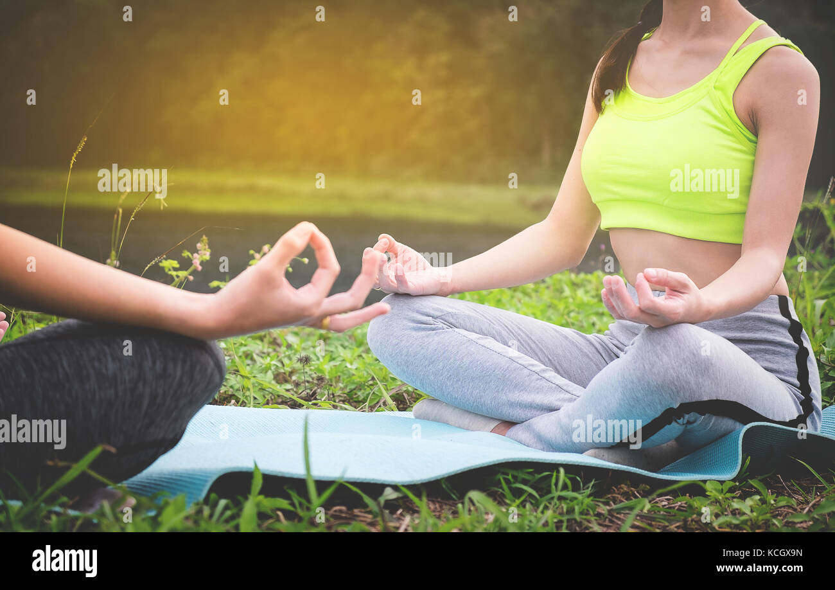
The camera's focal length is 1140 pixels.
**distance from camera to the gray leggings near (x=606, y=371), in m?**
1.48 m

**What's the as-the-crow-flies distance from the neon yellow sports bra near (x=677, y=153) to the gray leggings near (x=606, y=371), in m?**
0.34 m

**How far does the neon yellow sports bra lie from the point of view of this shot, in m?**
1.60 m

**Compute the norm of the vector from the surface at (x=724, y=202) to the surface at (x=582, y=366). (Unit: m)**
0.32 m

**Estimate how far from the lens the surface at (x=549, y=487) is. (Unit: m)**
1.45 m

